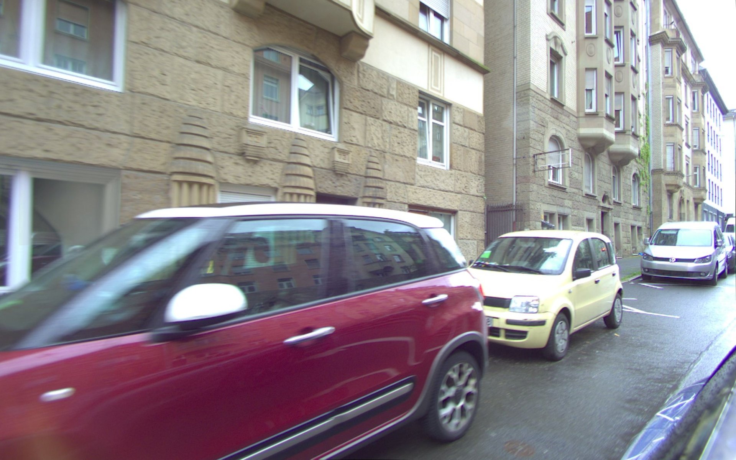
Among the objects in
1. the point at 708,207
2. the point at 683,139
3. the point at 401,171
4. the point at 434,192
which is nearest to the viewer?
the point at 401,171

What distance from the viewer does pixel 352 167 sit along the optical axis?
8035mm

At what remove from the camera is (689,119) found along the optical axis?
104 ft

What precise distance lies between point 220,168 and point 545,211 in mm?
12284

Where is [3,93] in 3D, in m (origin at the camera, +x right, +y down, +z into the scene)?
(-4.29, -1.52, 4.54)

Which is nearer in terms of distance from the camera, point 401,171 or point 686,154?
point 401,171

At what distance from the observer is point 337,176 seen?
777 centimetres

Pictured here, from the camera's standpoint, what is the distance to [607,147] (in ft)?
56.6

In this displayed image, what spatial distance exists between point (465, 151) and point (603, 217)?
36.3 ft

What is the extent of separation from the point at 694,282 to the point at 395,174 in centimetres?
948

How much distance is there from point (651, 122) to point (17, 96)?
2930cm

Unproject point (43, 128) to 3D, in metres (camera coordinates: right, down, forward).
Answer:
(-4.02, -1.17, 4.78)

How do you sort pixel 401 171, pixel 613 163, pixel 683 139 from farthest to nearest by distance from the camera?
1. pixel 683 139
2. pixel 613 163
3. pixel 401 171

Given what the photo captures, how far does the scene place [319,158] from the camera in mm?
7489

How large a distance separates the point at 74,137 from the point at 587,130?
17595 millimetres

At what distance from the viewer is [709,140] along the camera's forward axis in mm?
38630

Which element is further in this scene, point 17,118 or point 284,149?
point 284,149

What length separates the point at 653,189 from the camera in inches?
1039

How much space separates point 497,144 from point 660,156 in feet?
64.1

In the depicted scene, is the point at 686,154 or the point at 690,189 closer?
the point at 686,154

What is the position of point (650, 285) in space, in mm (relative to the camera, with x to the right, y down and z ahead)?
(7894, 1588, 10440)

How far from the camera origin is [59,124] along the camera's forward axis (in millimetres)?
4867

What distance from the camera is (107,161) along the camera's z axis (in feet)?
17.1
